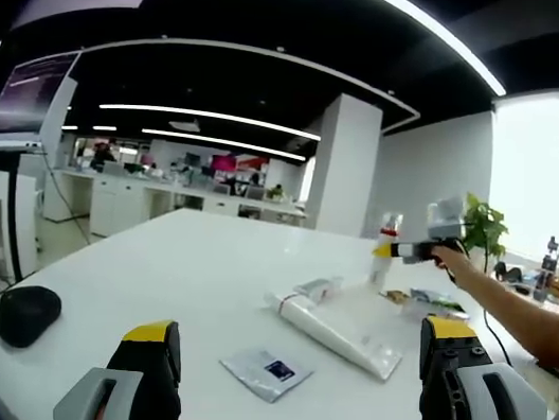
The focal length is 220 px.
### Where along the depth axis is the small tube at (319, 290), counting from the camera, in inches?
The depth is 12.3 inches.

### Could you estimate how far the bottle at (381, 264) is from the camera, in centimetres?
Estimated at 39.2 centimetres.

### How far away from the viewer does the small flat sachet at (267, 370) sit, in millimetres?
I'd say 155 millimetres.

